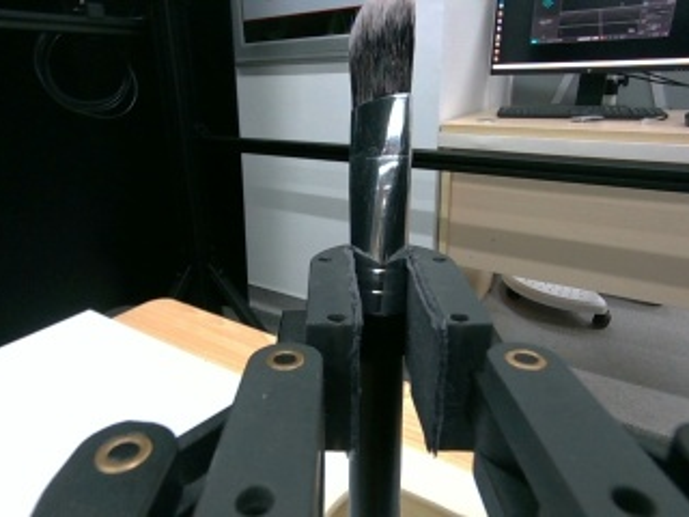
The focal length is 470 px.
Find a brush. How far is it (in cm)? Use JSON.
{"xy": [382, 26], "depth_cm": 8.2}
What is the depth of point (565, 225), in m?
1.213
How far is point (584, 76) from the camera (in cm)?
147.1
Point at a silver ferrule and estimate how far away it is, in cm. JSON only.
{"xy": [380, 138], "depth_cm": 8.2}
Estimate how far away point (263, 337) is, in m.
0.528
